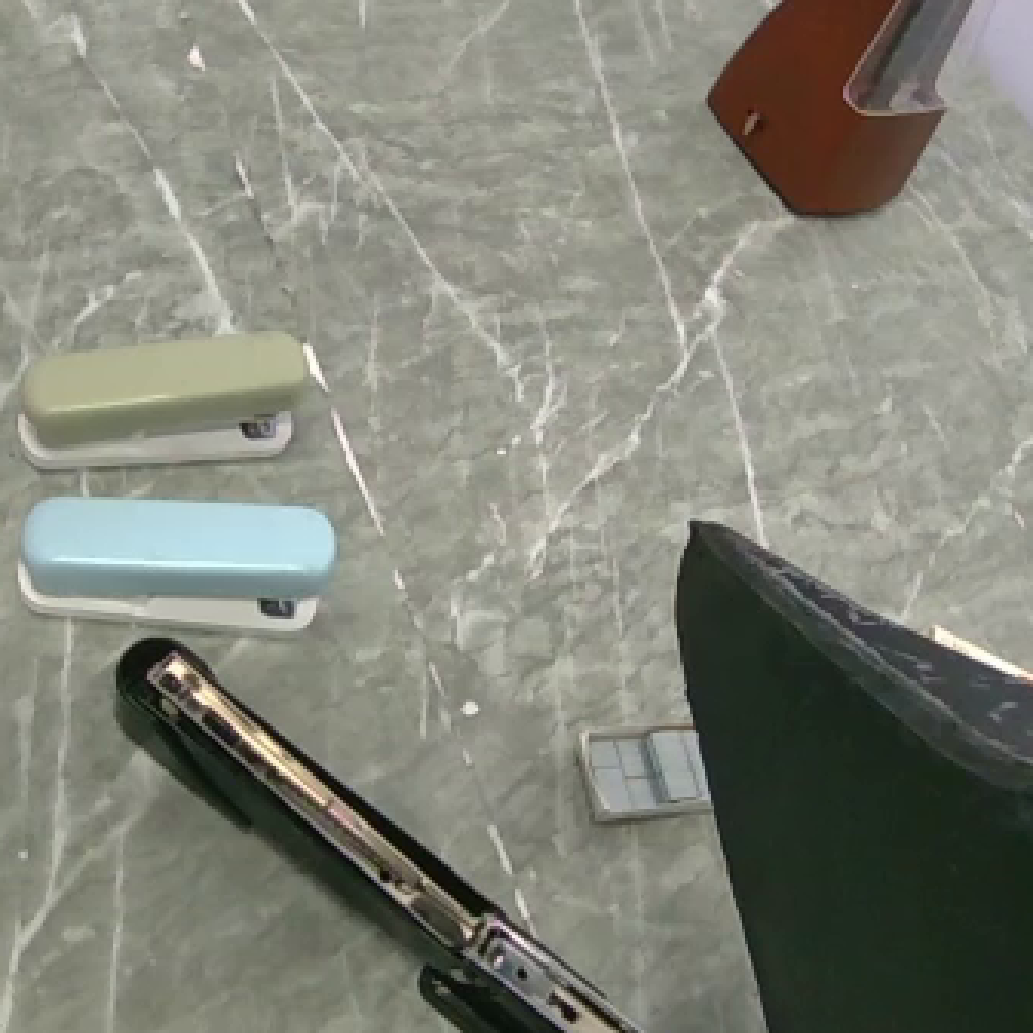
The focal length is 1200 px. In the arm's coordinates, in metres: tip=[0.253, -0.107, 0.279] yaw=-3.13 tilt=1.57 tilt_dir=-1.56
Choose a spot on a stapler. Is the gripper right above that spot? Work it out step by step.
Stapler: pixel (170, 562)
Going straight down, the gripper lands at: (74, 1011)
Gap right in the picture: about 0.005 m
Gap up in the picture: about 0.128 m
Picture right, in the arm's axes = (cos(yaw), sin(yaw)) = (cos(-3.13), sin(-3.13)) = (-1.000, -0.012)
Picture up, in the arm's axes = (-sin(yaw), cos(yaw)) = (0.012, -1.000)
Move = gap right * picture right + gap up * picture up = 0.005 * (-1.000, -0.012) + 0.128 * (0.012, -1.000) = (-0.003, -0.128) m
Target = tip + move = (0.253, -0.107) + (-0.003, -0.128) = (0.250, -0.235) m
Length of the move = sqrt((-0.003)^2 + (-0.128)^2) = 0.128 m
Lined up (within 0.02 m)? 0.128 >= 0.02, so no
